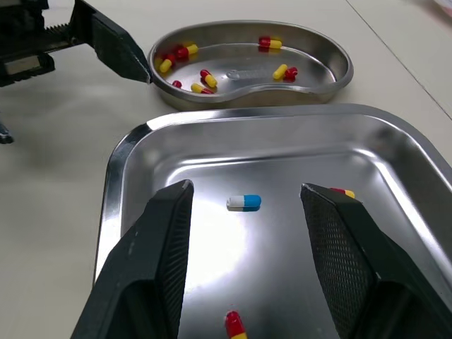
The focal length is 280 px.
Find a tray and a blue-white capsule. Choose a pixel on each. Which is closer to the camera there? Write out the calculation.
Tray: at (251, 263), depth ≈ 15.8 cm
Blue-white capsule: at (247, 203), depth ≈ 18.0 cm
Compare the depths: 15.8 < 18.0
Answer: tray
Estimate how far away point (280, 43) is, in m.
0.289
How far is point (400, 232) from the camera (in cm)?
17.8
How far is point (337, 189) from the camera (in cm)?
19.1
